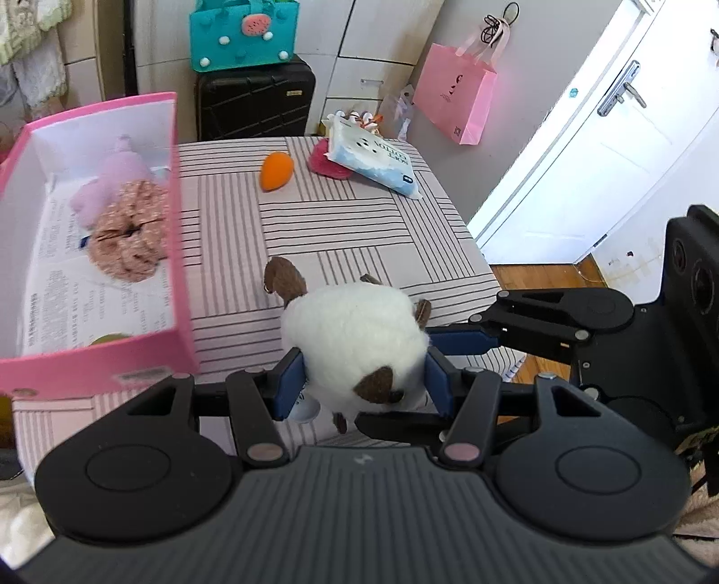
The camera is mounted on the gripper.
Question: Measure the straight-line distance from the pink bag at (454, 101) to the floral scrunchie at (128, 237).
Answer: 38.6 inches.

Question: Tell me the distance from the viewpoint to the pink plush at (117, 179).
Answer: 10.8 inches.

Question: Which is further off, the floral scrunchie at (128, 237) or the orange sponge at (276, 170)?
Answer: The orange sponge.

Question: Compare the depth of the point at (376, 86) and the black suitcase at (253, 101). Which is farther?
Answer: The point at (376, 86).

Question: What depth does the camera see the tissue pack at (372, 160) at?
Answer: 16.6 inches.

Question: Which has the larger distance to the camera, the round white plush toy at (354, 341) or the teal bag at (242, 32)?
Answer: The teal bag.

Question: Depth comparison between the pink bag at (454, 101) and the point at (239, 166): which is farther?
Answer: The pink bag at (454, 101).

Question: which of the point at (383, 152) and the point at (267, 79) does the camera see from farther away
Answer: The point at (267, 79).

